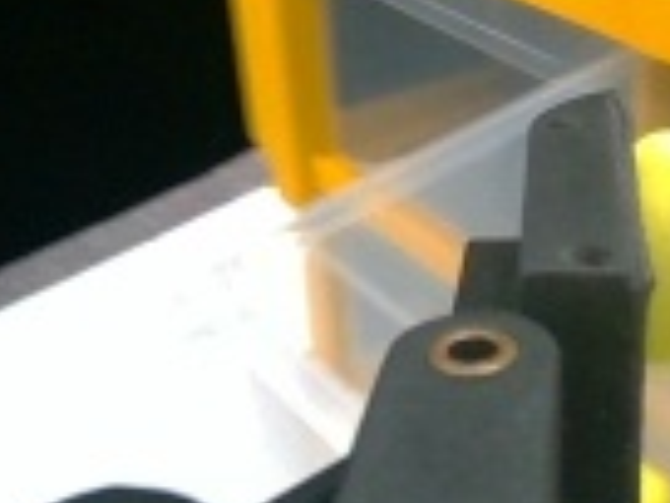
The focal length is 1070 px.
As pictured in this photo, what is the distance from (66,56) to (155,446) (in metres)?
0.929

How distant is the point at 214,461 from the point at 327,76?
0.272m

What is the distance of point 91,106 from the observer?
4.702ft

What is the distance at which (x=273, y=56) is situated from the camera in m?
0.302

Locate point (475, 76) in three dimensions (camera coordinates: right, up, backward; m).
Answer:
(0.032, 0.040, -0.242)

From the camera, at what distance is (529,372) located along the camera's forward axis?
0.224 ft

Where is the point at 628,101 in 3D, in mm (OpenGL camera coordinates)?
(54, 28, -194)

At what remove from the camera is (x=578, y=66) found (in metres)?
0.201

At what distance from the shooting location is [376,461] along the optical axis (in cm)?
6.3

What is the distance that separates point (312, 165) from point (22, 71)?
111.1 centimetres

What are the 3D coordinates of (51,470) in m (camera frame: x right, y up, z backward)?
(-0.123, -0.097, -0.539)

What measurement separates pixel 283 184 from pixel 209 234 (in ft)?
1.127

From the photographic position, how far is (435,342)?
72mm

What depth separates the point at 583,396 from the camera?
0.078 m

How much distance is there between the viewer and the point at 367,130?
299mm

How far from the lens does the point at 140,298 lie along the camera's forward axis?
0.631 metres
